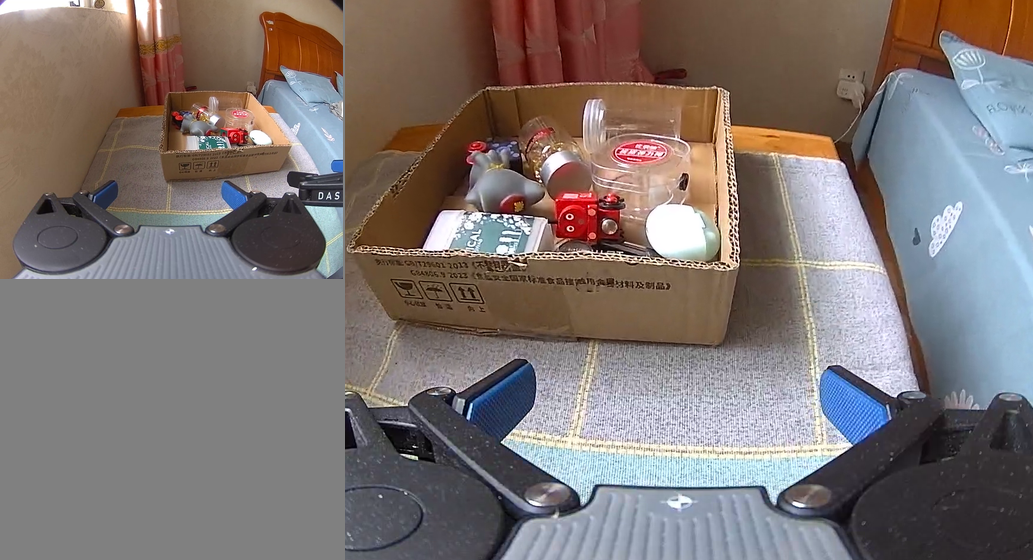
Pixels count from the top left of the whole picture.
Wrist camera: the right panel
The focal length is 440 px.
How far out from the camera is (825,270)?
0.35 metres

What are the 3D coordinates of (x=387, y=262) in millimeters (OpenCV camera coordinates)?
(-190, -9, 232)

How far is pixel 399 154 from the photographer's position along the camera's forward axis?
1.416ft

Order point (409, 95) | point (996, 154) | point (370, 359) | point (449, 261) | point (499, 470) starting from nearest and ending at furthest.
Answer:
point (499, 470) → point (449, 261) → point (370, 359) → point (409, 95) → point (996, 154)

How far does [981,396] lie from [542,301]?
670mm

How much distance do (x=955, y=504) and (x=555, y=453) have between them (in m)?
0.23

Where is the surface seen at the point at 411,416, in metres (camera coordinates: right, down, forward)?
(-0.059, 0.030, 0.078)

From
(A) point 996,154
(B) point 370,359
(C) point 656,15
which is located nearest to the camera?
(B) point 370,359

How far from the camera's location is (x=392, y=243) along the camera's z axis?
27.6 centimetres

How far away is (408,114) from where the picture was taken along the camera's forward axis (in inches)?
19.33

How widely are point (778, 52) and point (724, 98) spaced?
1.03m

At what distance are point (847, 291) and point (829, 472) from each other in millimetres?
289

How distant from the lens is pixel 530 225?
11.03 inches

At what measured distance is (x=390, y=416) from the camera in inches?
3.05

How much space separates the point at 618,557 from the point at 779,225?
13.99 inches

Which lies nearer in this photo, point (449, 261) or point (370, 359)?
point (449, 261)

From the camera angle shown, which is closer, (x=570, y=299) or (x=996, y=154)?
(x=570, y=299)

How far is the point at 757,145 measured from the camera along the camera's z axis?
1.534 feet

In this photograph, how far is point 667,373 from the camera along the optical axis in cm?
27.9

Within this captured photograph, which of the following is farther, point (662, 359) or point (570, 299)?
point (662, 359)

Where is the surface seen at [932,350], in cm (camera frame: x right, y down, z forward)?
(47.1, 14.0, 76.1)

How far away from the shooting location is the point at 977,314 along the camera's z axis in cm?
62.9

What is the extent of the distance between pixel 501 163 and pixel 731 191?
0.19 m
